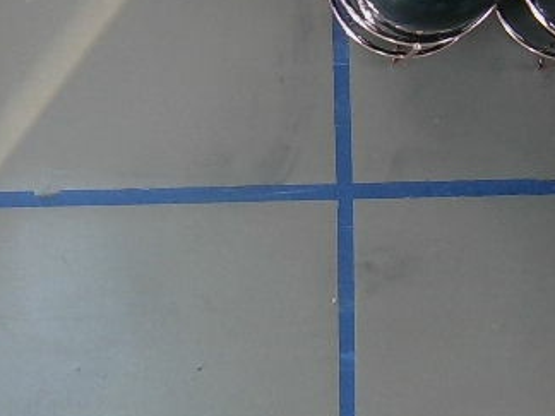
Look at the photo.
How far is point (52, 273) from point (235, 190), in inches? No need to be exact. 5 inches
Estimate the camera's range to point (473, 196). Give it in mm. 479 millimeters
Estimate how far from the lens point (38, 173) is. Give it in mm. 493 millimeters
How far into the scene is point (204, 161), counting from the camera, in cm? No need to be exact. 49 centimeters
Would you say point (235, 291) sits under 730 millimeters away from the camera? yep
